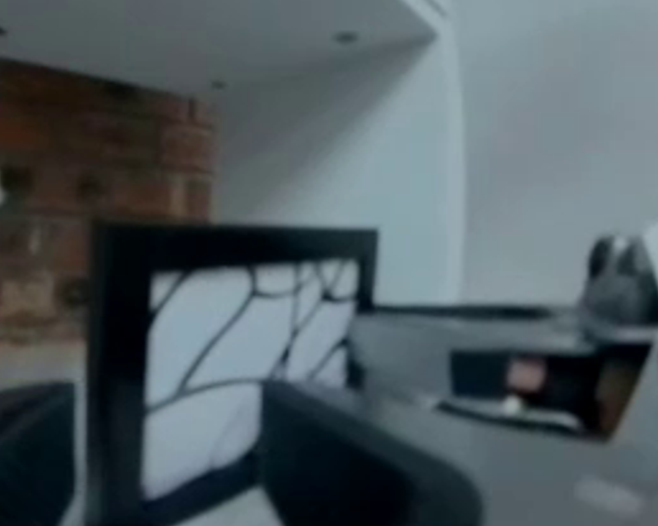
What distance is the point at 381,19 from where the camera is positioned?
8.01 inches

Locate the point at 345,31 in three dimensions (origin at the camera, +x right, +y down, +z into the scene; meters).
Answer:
(0.018, -0.138, 0.218)

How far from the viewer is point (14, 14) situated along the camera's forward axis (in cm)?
13.5

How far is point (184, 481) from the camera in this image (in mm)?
132

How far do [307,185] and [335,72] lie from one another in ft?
0.284

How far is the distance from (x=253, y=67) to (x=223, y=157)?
0.107 m

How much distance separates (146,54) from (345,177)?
16.8cm

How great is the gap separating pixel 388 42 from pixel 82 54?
0.699 ft

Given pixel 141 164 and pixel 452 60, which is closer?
pixel 452 60

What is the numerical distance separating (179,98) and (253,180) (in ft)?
0.598

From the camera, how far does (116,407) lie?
10.1 centimetres

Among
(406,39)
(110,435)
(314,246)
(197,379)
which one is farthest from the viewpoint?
(406,39)

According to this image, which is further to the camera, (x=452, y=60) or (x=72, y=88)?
(x=72, y=88)

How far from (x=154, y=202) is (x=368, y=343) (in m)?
0.314

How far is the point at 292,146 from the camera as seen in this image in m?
0.302

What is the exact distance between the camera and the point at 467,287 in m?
0.557

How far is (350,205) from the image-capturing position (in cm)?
27.8

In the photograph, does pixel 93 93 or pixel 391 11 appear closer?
pixel 391 11

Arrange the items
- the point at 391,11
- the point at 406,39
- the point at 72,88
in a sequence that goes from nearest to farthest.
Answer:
the point at 391,11, the point at 406,39, the point at 72,88

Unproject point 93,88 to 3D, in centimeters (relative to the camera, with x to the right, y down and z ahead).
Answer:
(-23.4, -18.1, 31.7)

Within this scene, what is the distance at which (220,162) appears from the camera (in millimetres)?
353

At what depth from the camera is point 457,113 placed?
0.814 feet

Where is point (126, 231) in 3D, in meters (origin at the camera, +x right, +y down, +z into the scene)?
(-0.054, -0.008, 0.094)
